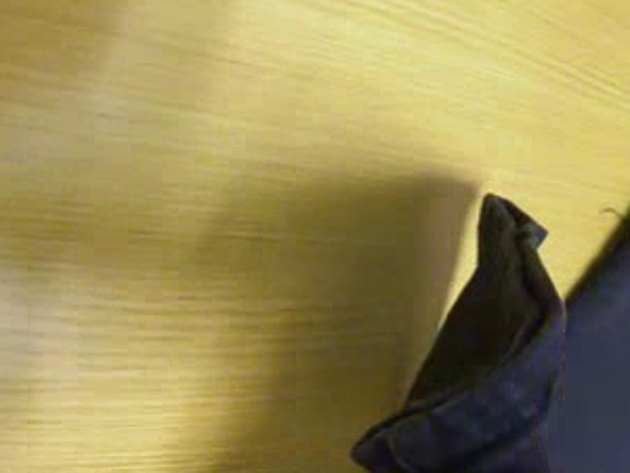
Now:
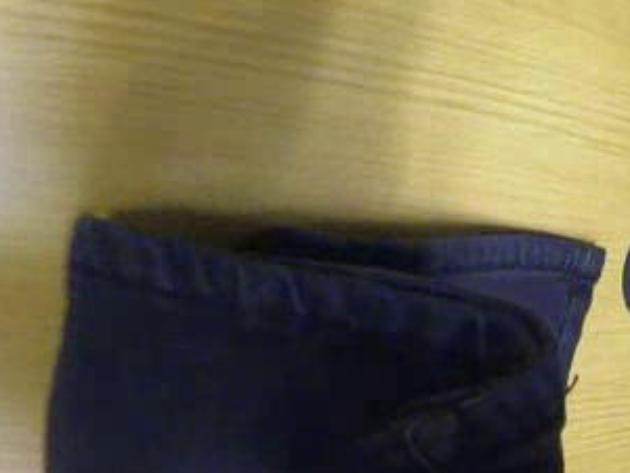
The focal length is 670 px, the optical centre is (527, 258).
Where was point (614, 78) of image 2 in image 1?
out of view
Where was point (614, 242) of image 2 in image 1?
out of view
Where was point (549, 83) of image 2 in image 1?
out of view
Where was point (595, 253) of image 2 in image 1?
out of view
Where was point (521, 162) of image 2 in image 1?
out of view
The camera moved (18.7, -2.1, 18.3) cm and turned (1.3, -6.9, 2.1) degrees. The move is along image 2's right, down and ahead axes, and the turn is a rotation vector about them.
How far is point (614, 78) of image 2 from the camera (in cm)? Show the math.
In image 1: out of view, so can't triangulate
Estimated depth ≈ 28.6 cm
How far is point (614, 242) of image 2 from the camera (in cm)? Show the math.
In image 1: out of view, so can't triangulate
Estimated depth ≈ 30.9 cm
